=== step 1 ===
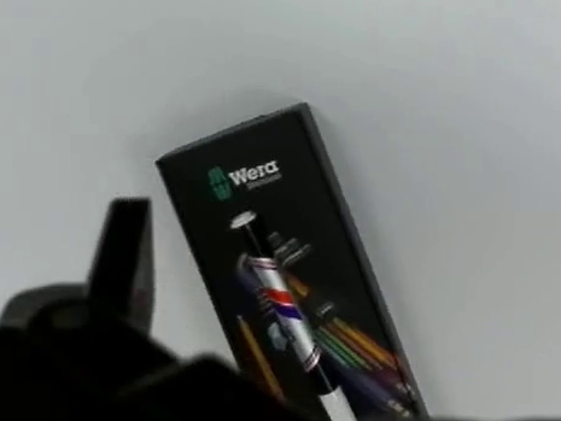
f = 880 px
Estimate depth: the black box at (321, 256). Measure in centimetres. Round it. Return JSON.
{"result_cm": 54}
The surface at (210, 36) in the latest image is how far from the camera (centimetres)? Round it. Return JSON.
{"result_cm": 54}
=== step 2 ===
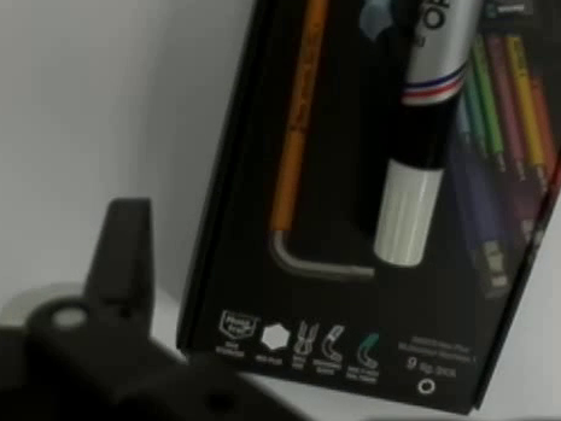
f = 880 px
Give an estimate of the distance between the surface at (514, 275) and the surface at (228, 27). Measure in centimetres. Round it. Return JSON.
{"result_cm": 11}
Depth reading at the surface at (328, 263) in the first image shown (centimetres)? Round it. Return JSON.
{"result_cm": 54}
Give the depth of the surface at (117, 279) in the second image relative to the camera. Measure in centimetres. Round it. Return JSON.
{"result_cm": 13}
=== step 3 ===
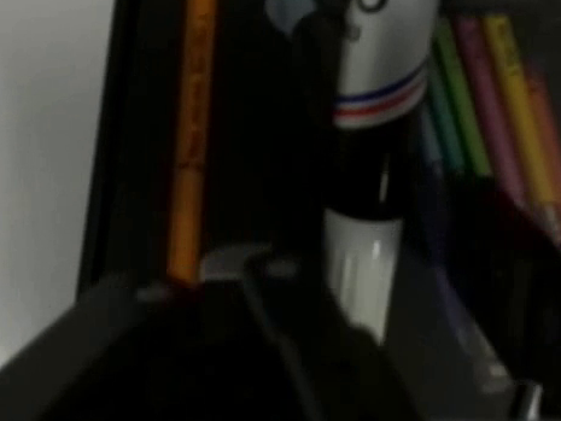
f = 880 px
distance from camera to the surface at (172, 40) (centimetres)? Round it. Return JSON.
{"result_cm": 16}
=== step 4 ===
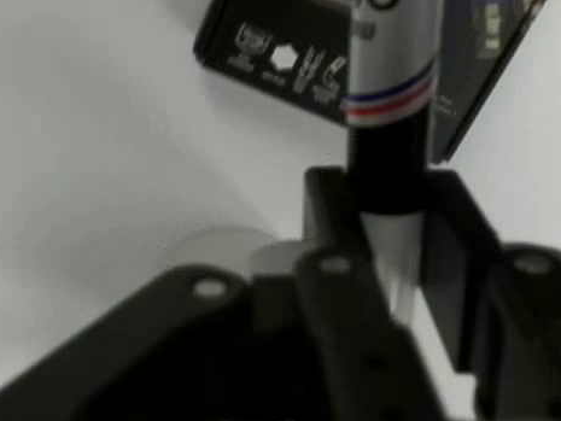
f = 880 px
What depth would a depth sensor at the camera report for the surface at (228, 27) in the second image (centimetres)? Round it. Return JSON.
{"result_cm": 26}
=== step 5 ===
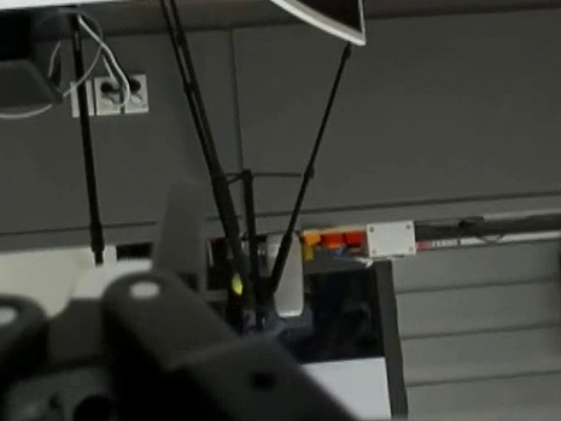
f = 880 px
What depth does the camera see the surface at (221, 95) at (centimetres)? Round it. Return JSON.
{"result_cm": 298}
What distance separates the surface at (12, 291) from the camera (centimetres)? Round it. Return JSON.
{"result_cm": 297}
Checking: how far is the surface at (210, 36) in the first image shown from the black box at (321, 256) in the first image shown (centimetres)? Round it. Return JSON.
{"result_cm": 15}
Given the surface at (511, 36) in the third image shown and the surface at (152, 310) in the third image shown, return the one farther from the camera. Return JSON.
{"result": "surface at (511, 36) in the third image shown"}
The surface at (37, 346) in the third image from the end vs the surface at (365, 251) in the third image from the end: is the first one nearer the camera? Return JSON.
{"result": true}
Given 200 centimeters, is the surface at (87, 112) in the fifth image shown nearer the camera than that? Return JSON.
{"result": false}
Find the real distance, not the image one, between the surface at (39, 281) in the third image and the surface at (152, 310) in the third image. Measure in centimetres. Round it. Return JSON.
{"result_cm": 10}
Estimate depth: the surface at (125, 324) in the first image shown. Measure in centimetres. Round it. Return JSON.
{"result_cm": 12}
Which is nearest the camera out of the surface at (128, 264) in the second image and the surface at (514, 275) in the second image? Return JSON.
{"result": "surface at (128, 264) in the second image"}
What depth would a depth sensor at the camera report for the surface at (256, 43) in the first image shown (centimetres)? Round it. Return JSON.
{"result_cm": 54}
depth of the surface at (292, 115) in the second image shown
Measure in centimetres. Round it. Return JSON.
{"result_cm": 24}
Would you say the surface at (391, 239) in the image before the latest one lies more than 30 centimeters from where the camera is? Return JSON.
{"result": false}
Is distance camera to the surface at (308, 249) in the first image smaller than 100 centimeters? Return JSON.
{"result": true}
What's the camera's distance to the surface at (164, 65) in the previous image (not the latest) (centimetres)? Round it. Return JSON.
{"result_cm": 32}
